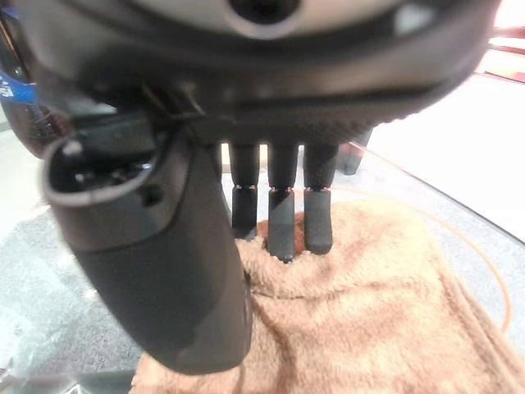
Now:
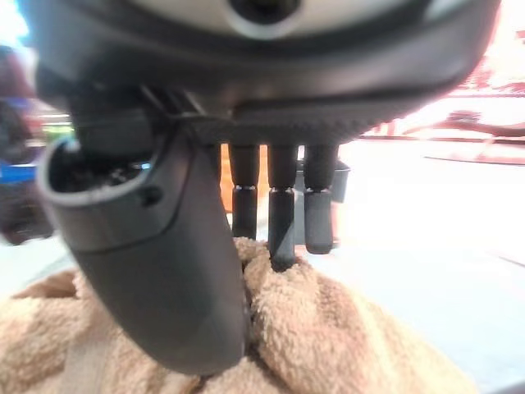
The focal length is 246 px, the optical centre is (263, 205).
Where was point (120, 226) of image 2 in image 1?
on the gripper
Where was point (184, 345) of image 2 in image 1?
on the gripper
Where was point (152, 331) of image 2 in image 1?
on the gripper
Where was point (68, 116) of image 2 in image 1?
on the gripper
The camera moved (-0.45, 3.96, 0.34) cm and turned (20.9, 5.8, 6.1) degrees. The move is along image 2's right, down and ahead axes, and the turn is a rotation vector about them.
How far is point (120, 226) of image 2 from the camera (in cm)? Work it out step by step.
Same point in image 1: it moves with the camera, so can't triangulate
Depth by eye ~ 4.7 cm
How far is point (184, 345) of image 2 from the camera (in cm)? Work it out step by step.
Same point in image 1: it moves with the camera, so can't triangulate
Depth by eye ~ 6.5 cm
